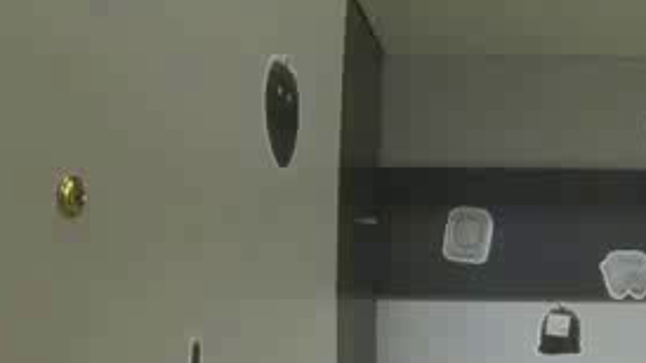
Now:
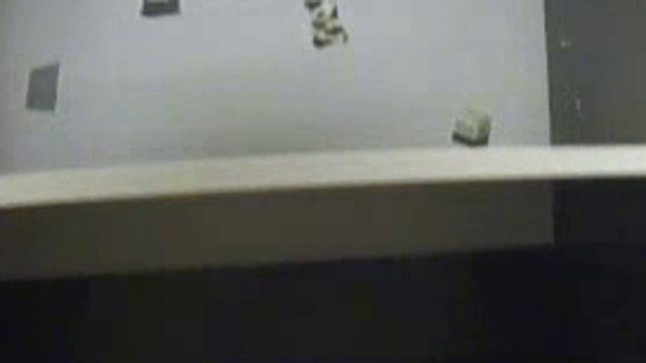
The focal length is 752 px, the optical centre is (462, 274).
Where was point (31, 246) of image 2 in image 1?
out of view
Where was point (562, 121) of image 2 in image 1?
out of view
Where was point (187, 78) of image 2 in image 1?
out of view
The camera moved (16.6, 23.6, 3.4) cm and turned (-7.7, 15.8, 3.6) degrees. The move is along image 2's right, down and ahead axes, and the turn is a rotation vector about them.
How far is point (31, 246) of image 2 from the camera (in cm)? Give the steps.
Same point in image 1: out of view, so can't triangulate
Depth by eye ≈ 52.6 cm
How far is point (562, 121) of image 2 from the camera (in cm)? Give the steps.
Same point in image 1: out of view, so can't triangulate
Depth by eye ≈ 63.5 cm
